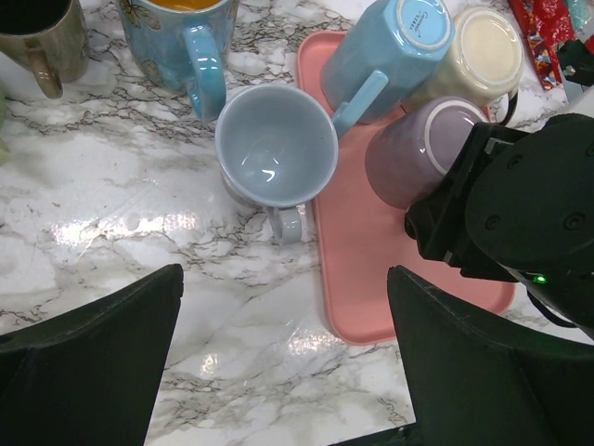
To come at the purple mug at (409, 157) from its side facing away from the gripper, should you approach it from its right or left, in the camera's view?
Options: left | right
right
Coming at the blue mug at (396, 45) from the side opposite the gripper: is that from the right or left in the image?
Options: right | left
right
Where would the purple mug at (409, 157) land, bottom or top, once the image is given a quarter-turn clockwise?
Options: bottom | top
bottom
